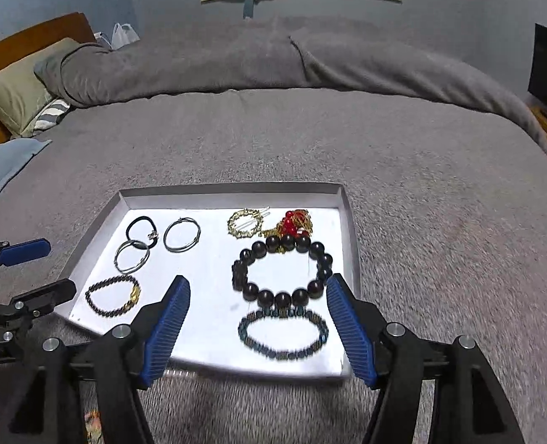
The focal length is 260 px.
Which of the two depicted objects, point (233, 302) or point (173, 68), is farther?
point (173, 68)

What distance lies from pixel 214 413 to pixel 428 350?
0.532 ft

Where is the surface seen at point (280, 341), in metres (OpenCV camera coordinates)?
(0.007, 0.096, 0.193)

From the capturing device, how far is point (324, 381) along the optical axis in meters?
0.166

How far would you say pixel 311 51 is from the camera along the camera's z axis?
545 mm

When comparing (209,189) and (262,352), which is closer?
(262,352)

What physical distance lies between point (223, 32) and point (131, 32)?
1240 millimetres

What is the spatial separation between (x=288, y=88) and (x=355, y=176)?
1.233 feet

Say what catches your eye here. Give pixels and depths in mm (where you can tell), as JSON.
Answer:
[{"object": "black hair tie", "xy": [141, 228]}, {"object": "big black bead bracelet", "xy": [281, 270]}, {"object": "thin dark beaded bracelet", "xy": [112, 295]}, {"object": "shallow white tray", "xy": [347, 227], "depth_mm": 244}, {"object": "gold wreath brooch", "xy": [245, 223], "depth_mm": 288}, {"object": "grey bed", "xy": [406, 175], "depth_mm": 325}]

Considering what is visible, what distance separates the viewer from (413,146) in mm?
376

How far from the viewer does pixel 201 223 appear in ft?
0.972

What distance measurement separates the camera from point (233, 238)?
0.275m

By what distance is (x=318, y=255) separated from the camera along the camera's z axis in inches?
9.37

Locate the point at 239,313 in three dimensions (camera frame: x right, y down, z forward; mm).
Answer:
(-28, 79, 214)

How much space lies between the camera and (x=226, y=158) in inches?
15.28

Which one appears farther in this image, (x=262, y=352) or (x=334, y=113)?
(x=334, y=113)

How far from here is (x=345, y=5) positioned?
145.0cm

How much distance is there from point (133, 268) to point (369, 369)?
264mm
